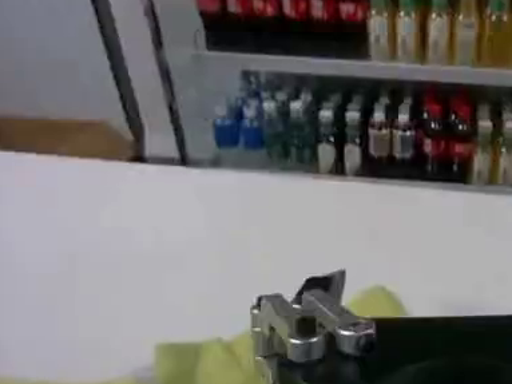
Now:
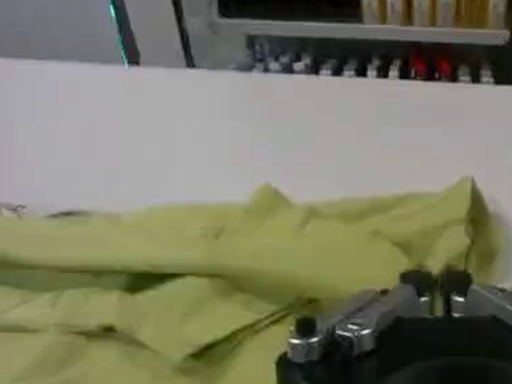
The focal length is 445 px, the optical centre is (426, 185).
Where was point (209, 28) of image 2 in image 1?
[194, 60]
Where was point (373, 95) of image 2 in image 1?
[377, 223]
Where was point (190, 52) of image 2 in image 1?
[171, 86]
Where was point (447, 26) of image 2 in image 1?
[466, 64]
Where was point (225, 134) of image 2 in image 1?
[141, 327]
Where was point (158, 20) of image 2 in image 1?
[149, 42]
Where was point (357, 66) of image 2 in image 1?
[363, 105]
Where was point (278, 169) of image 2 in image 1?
out of view
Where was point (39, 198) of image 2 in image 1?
out of view
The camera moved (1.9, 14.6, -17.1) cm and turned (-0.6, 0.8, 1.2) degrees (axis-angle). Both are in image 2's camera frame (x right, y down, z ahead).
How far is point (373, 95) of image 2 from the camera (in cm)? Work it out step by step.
Same point in image 1: (377, 223)
Lens distortion: small
Corrected for the turn = (377, 223) rotated by (0.6, -0.8, -1.2) degrees = (372, 219)
Disparity in y = 219 - 95 = 124 px
Pixels from centre = 219 - 185 = 34 px
Depth = (focal length * move down - pixels from centre * move ahead) / disparity = (445 * 14.6 - 34 * (-17.1)) / 124 = (6497 - (-581.4)) / 124 = 7078.4 / 124 = 57.1 cm
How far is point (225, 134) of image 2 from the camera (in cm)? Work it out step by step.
Same point in image 1: (141, 327)
Lens distortion: small
Corrected for the turn = (141, 327) rotated by (0.6, -0.8, -1.2) degrees = (136, 329)
Disparity in y = 329 - 134 = 195 px
Pixels from centre = 329 - 185 = 144 px
Depth = (focal length * move down - pixels from centre * move ahead) / disparity = (445 * 14.6 - 144 * (-17.1)) / 195 = (6497 - (-2462.4)) / 195 = 8959.4 / 195 = 45.9 cm
